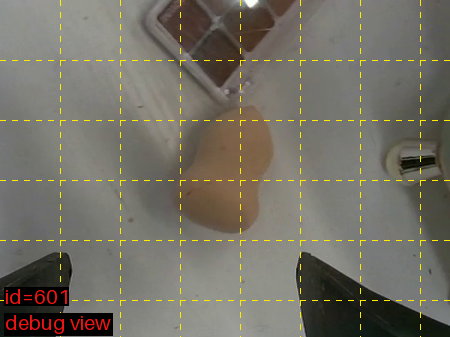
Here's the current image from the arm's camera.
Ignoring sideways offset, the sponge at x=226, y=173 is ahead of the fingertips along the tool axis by 0.041 m.
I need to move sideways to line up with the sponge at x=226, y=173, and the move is 0.017 m to the right.
